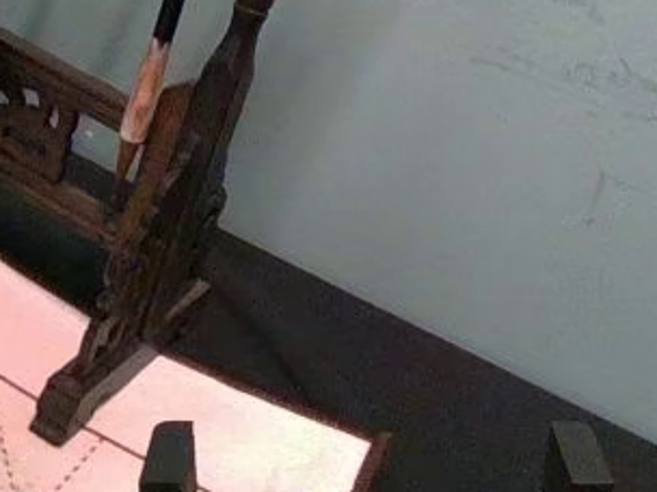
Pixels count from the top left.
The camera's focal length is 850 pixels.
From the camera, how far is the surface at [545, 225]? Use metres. 0.40 m
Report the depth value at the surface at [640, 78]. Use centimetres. 36 cm
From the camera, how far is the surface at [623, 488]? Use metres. 0.39 m
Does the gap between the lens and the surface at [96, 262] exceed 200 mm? yep
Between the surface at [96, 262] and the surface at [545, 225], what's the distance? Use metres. 0.21 m
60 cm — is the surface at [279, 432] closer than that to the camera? yep
